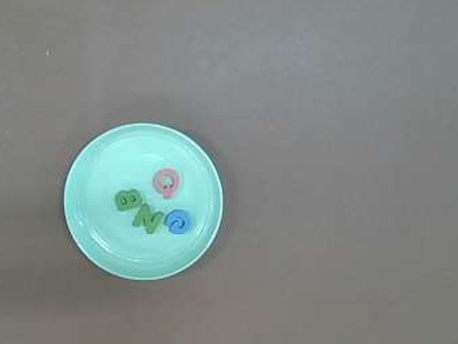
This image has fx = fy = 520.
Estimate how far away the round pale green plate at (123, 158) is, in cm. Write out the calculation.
Physical size ≈ 19.8 cm
Edges: (64, 201), (222, 201)
Size in the image = 222 − 64 = 158 px
Depth = focal length × physical size ÷ size in the image = 520 × 19.8 ÷ 158 = 65.2 cm
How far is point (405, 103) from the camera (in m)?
0.64
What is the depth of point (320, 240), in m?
0.68
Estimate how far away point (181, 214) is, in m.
0.67
